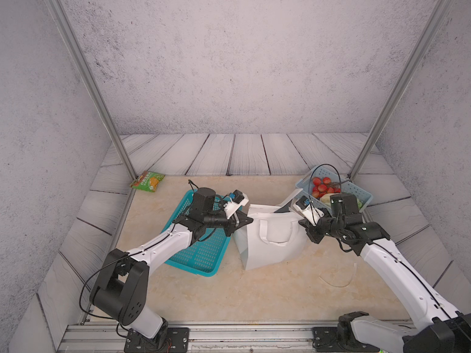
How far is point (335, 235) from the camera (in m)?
0.648
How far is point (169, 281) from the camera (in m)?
0.880
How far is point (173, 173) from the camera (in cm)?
127.3
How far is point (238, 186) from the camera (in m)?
1.198
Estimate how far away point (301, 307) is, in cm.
81.7
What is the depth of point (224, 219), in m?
0.730
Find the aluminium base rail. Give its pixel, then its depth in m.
(259, 338), 0.761 m
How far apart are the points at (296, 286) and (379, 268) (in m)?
0.415
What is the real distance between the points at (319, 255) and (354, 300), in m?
0.191
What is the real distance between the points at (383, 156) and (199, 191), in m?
0.862
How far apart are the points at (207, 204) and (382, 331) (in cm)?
53.4
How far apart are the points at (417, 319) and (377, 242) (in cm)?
15.6
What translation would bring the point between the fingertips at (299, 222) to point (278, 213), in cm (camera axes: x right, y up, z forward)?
-7.6, 3.5, -1.7
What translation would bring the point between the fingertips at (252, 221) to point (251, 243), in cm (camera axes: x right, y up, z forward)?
-0.2, -8.2, 2.4
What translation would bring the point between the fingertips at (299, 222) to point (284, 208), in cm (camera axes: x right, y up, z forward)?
-6.1, 5.2, -3.3
